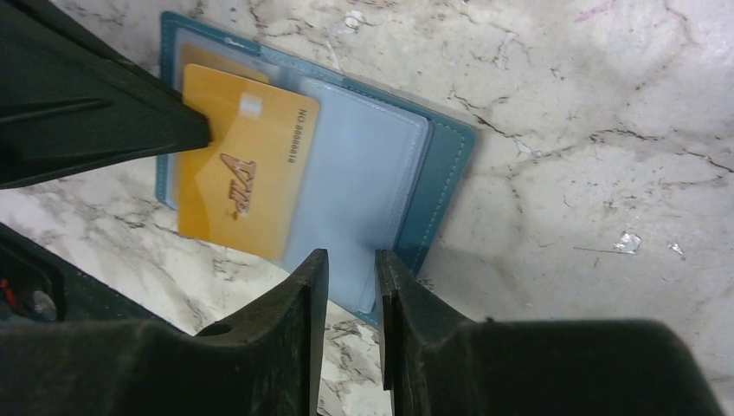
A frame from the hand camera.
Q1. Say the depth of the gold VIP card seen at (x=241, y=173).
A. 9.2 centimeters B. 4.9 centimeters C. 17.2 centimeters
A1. C

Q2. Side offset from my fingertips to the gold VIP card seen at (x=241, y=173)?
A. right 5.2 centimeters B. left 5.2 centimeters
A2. B

